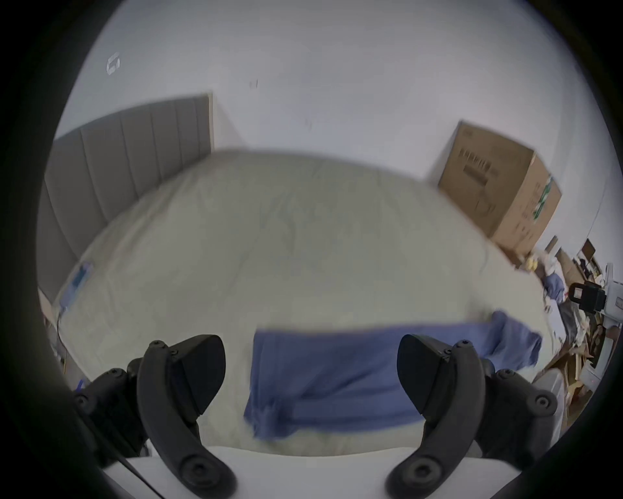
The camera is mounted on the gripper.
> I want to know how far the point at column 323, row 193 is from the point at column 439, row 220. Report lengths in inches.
18.1
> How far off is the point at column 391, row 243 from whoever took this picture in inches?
17.0
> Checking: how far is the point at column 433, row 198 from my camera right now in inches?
30.3
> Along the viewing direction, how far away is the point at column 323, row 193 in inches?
22.3
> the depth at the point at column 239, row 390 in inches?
6.8
